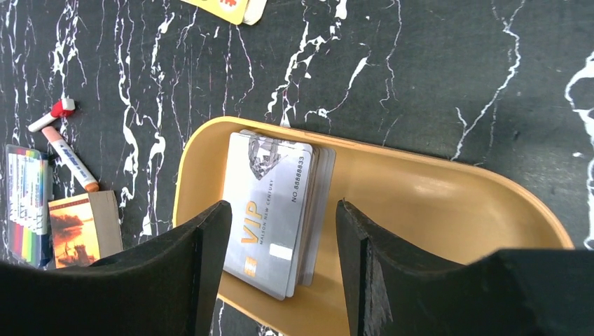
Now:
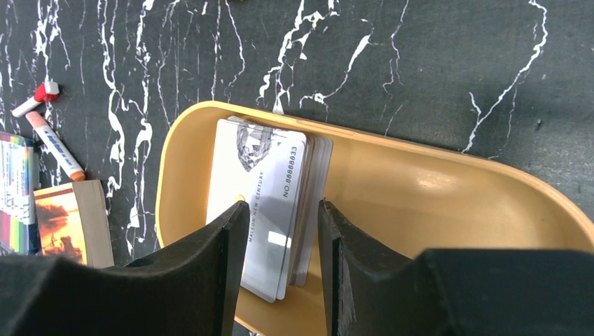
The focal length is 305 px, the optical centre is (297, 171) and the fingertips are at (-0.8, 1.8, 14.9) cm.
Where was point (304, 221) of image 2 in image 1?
[311, 224]
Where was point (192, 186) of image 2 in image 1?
[207, 194]
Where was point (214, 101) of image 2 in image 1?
[228, 116]
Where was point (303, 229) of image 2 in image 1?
[310, 231]
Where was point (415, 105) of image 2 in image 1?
[408, 118]
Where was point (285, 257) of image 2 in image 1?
[293, 258]
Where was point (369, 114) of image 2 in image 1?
[368, 127]
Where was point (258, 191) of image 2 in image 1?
[269, 197]
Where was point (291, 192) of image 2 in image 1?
[299, 198]
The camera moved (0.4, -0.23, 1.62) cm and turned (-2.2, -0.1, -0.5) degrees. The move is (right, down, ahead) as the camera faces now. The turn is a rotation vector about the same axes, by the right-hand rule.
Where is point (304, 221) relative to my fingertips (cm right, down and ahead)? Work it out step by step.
Match in image 1: (311, 224)
Lens distortion: small
With the camera's turn undone = (311, 224) rotated by (2.2, 0.1, 0.5) degrees = (311, 212)
Disparity in y = 212 - 221 = -9 px, too small to triangulate
Depth by eye ≈ 15.6 cm
Right of the camera = (x - centre x) · depth / focal length = (304 - 297) · 15.6 / 305 = 0.4 cm
Down from the camera = (y - centre y) · depth / focal length = (221 - 171) · 15.6 / 305 = 2.6 cm
From the fingertips = (right, down, depth) - fingertips = (0.4, 2.6, 15.6) - (-0.8, 1.8, 14.9) = (1.2, 0.8, 0.7) cm
Would closing now pinch that exact spot? maybe
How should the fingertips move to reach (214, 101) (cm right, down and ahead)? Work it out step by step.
Match in image 1: (228, 116)
Lens distortion: small
With the camera's turn undone = (228, 116) rotated by (2.2, 0.1, 0.5) degrees = (229, 103)
Disparity in x = 229 - 214 = 15 px
Pixels from centre = 229 - 297 = -68 px
Depth = (focal length · move right - pixels from centre · move ahead) / disparity = (305 · 0.4 - (-68) · 1.62) / 15 = (122 - (-110.16)) / 15 = 232.16 / 15 = 15.5 cm
Right of the camera = (x - centre x) · depth / focal length = (214 - 297) · 15.5 / 305 = -4.2 cm
Down from the camera = (y - centre y) · depth / focal length = (101 - 171) · 15.5 / 305 = -3.6 cm
From the fingertips = (right, down, depth) - fingertips = (-4.2, -3.6, 15.5) - (-0.8, 1.8, 14.9) = (-3.4, -5.4, 0.6) cm
Would closing now pinch that exact spot? no
